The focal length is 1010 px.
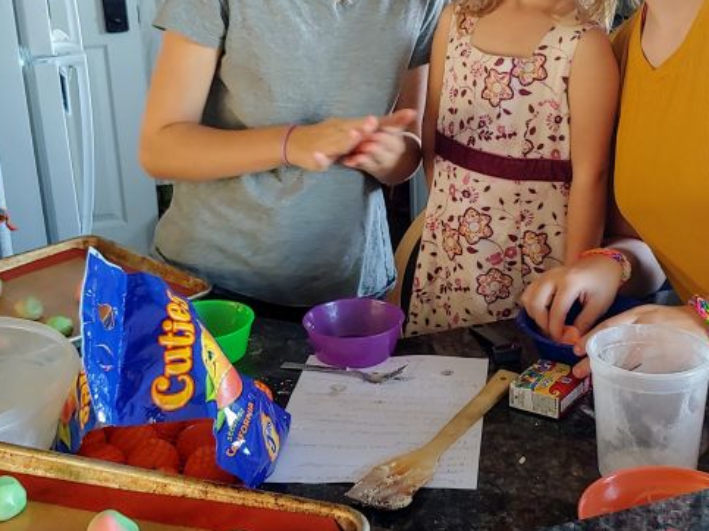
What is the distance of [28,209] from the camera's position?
96.1 inches

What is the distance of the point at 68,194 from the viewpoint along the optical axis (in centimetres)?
283

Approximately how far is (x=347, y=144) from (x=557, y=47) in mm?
383

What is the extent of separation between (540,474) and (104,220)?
300cm

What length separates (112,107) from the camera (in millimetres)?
3601

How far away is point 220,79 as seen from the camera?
161 cm

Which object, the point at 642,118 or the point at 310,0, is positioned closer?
the point at 642,118

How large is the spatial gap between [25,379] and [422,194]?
297cm

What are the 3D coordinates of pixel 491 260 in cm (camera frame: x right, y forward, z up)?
(22, 163, 1)

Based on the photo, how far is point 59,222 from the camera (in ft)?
9.28

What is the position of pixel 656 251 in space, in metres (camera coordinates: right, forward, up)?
(0.41, 1.34, 0.02)

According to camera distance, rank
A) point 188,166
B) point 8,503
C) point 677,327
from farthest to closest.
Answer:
point 188,166, point 677,327, point 8,503

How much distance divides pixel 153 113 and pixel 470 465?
81cm

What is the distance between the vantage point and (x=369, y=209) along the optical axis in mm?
1694

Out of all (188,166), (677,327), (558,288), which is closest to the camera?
(677,327)

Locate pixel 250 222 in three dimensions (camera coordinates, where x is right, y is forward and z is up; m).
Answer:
(-0.16, 1.61, 0.07)

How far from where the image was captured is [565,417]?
109cm

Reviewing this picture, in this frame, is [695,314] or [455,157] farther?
[455,157]

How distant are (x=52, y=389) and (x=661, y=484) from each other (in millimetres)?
607

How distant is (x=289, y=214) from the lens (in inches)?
63.0

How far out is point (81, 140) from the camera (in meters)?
3.03

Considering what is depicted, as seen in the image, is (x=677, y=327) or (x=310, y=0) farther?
(x=310, y=0)
